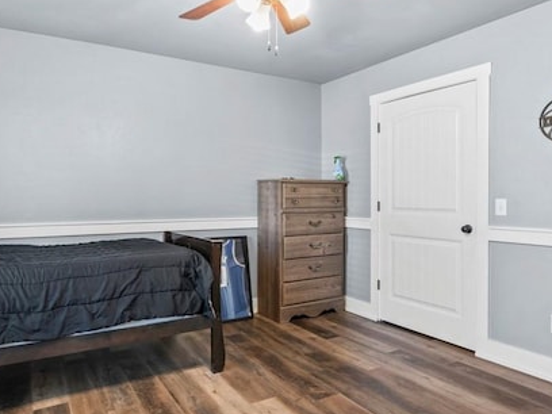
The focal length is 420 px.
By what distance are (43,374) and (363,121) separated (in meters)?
3.36

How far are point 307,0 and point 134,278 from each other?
179 centimetres

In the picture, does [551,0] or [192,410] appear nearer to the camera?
[192,410]

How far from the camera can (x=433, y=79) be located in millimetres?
3412

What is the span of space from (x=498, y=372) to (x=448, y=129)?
1741 millimetres

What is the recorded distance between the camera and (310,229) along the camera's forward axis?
3.95m

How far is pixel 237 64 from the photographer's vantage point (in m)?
3.85

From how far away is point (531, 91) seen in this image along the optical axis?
2.85m

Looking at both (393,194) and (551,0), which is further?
(393,194)

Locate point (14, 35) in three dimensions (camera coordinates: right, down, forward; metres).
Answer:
(-1.98, -1.29, 2.93)

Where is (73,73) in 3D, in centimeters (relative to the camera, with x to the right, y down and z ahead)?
(-163, -108, 318)

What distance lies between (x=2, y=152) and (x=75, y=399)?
1858 mm

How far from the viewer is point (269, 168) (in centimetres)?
427

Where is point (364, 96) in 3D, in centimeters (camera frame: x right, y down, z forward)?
(84, -107, 406)

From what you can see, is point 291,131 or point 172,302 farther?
point 291,131

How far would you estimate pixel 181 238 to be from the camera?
326cm

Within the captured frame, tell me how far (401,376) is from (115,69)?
3152 millimetres

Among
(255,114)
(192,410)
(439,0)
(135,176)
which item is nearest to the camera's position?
(192,410)

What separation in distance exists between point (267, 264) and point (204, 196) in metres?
0.87

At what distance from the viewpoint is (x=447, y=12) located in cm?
283

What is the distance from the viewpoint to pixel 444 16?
2.90 metres

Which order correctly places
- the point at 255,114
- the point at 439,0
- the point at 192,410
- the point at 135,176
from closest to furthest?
1. the point at 192,410
2. the point at 439,0
3. the point at 135,176
4. the point at 255,114

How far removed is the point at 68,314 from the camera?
223cm
